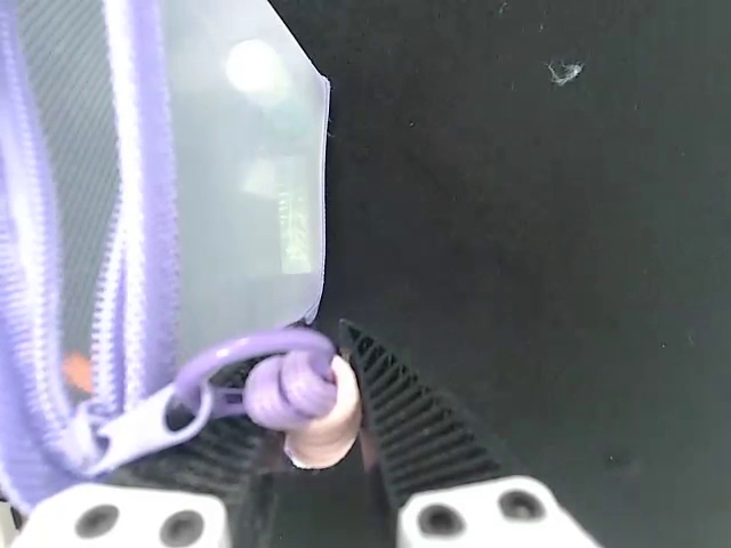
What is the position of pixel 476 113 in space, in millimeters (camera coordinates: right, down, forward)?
(69, -90, 304)

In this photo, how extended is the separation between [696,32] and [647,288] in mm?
170

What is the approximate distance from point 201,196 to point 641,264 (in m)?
0.28

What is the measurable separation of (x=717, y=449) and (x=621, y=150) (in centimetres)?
22.3

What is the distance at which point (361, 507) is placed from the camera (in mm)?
305

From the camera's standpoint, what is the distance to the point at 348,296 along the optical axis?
11.52 inches

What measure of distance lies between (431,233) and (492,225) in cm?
3.9

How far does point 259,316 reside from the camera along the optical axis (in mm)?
276

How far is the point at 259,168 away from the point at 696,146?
11.15 inches

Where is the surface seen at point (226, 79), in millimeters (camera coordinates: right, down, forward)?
(-68, -97, 267)

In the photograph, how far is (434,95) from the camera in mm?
298

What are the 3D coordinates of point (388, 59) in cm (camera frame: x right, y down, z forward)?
(1.7, -11.6, 29.0)

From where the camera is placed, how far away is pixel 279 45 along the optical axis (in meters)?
0.27

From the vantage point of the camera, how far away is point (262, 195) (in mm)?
271

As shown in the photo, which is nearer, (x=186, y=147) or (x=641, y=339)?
(x=186, y=147)

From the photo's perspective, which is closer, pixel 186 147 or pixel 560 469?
pixel 186 147

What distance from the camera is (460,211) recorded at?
30.6 centimetres

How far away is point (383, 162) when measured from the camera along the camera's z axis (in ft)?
0.96

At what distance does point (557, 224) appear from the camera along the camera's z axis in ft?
1.05

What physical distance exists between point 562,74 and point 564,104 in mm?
18

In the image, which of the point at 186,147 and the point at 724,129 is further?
the point at 724,129
